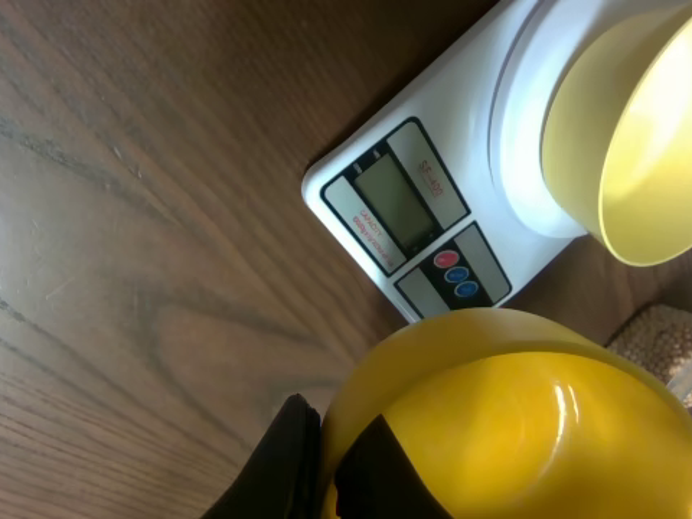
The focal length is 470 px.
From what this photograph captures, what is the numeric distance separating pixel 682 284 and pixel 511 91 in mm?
341

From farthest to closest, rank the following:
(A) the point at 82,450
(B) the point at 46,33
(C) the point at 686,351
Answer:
(C) the point at 686,351 > (A) the point at 82,450 > (B) the point at 46,33

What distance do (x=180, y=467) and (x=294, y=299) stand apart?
12.0cm

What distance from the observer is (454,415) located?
0.336 ft

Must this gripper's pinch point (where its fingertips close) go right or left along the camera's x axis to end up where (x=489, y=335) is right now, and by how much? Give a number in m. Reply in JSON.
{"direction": "right", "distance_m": 0.028}

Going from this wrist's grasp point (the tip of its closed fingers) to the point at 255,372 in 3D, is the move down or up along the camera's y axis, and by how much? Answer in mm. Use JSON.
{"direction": "down", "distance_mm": 29}

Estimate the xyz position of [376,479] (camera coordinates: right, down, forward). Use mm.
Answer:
(4, 30, 63)

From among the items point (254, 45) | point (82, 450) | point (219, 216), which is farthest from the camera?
point (82, 450)

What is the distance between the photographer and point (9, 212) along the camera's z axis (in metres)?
0.17

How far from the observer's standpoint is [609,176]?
0.25 metres

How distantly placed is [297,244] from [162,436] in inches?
5.03

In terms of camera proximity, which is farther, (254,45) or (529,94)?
(529,94)

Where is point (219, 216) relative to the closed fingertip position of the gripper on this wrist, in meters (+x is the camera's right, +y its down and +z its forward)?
(-0.053, -0.053, 0.114)

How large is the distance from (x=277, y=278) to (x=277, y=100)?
8.7 centimetres

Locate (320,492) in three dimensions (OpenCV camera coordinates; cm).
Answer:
(-0.4, 3.7, 7.4)

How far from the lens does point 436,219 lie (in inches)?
9.49

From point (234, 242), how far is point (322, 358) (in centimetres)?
9.5

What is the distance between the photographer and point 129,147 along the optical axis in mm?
180

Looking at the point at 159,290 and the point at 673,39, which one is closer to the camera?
the point at 673,39

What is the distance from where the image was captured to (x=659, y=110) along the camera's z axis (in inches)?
9.19

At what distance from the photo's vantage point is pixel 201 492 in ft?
0.92

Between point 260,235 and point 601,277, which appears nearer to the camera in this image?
point 260,235

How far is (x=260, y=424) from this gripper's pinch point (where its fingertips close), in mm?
198

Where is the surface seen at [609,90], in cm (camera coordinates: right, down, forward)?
(10.3, -6.6, 18.5)

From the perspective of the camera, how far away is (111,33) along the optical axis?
0.16 metres

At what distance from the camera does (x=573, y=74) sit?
0.684ft

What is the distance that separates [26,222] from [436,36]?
192mm
